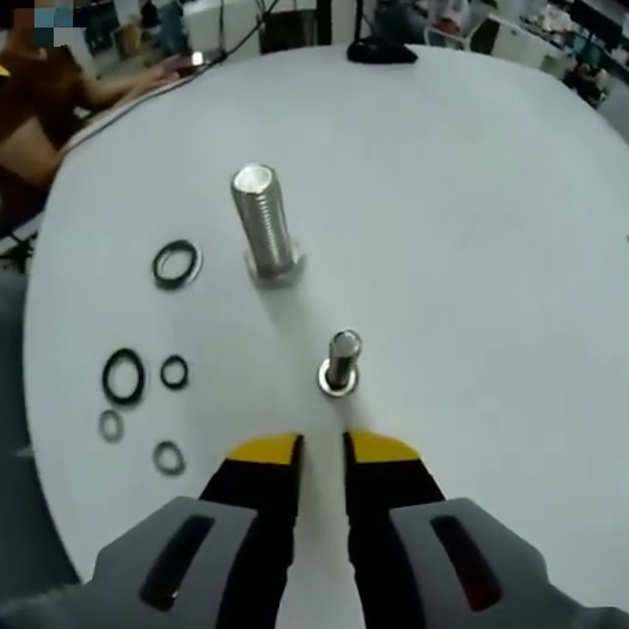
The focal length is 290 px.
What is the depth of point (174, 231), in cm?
17.9
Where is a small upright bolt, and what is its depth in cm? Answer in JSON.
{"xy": [342, 358], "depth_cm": 9.1}
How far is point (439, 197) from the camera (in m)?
0.18
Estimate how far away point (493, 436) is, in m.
0.12
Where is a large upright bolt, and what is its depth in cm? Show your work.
Location: (263, 222)
Opposite edges: (244, 225), (285, 214)
Apparent size = √((285 − 244)² + (225 − 214)²) = 42 px
Real size ≈ 1.8 cm
Distance from the camera = focal length × real size ÷ apparent size = 290 × 1.8 ÷ 42 = 12.4 cm
